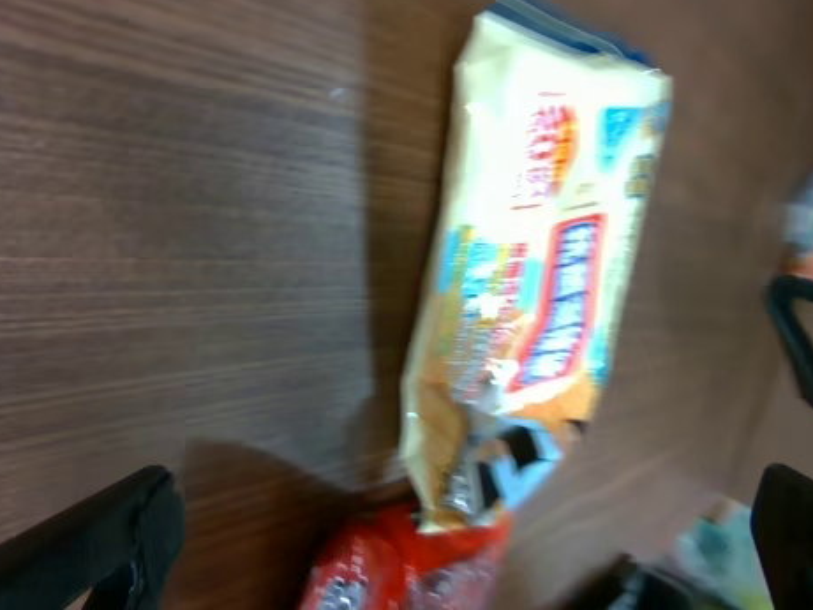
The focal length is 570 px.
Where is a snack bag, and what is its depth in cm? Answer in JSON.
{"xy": [563, 97], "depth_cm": 20.1}
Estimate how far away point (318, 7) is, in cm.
15.9
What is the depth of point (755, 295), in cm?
60.7
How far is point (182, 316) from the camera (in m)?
0.160
